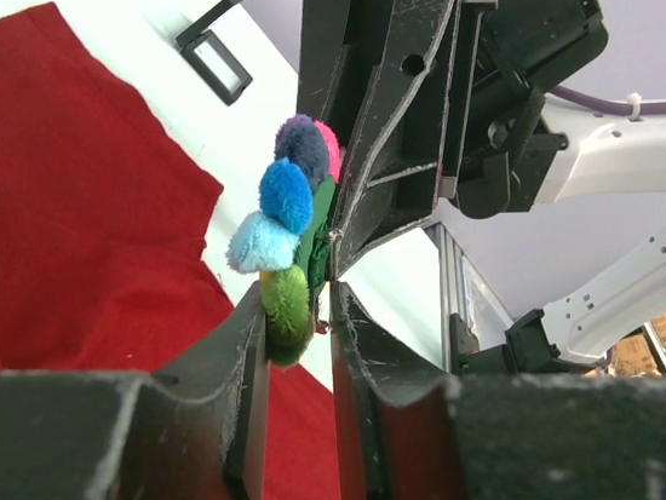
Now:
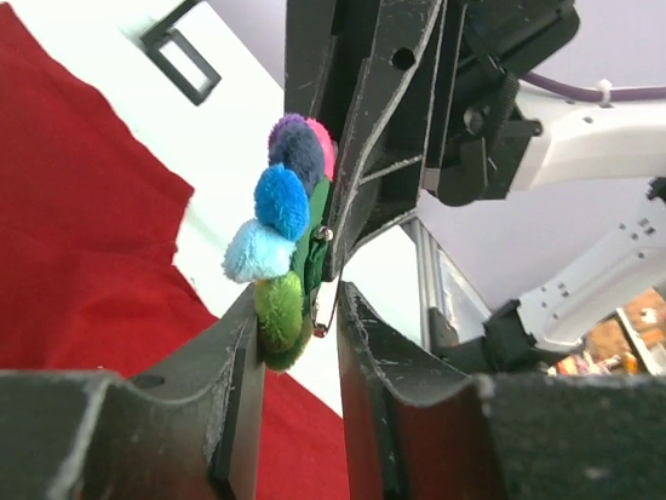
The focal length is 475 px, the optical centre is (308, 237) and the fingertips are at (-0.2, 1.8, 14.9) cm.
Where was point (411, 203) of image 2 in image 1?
[426, 211]
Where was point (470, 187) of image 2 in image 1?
[493, 200]
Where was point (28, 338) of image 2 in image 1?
[64, 325]
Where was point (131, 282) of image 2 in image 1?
[160, 275]
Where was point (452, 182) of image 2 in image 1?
[474, 194]
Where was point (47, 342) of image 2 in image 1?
[82, 329]
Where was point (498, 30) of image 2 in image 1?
[523, 46]
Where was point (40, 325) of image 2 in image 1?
[75, 313]
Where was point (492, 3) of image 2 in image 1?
[516, 19]
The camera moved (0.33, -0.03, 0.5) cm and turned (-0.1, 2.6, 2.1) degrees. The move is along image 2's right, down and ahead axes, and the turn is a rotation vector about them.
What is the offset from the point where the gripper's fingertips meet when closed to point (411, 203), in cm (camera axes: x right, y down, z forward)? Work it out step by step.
Same point in image 1: (426, 211)
Lens distortion: small
With the camera's turn undone = (426, 211) rotated by (0.1, -2.6, -2.1) degrees = (402, 207)
Shift in x = 402 - 411 = -9 px, too small to triangulate
Depth by eye ≈ 20.0 cm
Right of the camera = (x - centre x) * depth / focal length = (411 - 308) * 20.0 / 475 = 4.3 cm
Down from the camera = (y - centre y) * depth / focal length = (203 - 237) * 20.0 / 475 = -1.4 cm
From the fingertips = (right, down, depth) - fingertips = (4.3, -1.4, 20.0) - (-0.2, 1.8, 14.9) = (4.5, -3.2, 5.1) cm
Between the fingers? no
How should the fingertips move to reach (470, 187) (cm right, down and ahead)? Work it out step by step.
Same point in image 1: (493, 200)
Lens distortion: small
With the camera's turn undone = (493, 200) rotated by (0.1, -2.6, -2.1) degrees = (467, 194)
Shift in y = 194 - 187 = 7 px, too small to triangulate
Depth by eye ≈ 29.6 cm
Right of the camera = (x - centre x) * depth / focal length = (470 - 308) * 29.6 / 475 = 10.1 cm
Down from the camera = (y - centre y) * depth / focal length = (187 - 237) * 29.6 / 475 = -3.1 cm
From the fingertips = (right, down, depth) - fingertips = (10.1, -3.1, 29.6) - (-0.2, 1.8, 14.9) = (10.3, -4.9, 14.7) cm
Between the fingers? no
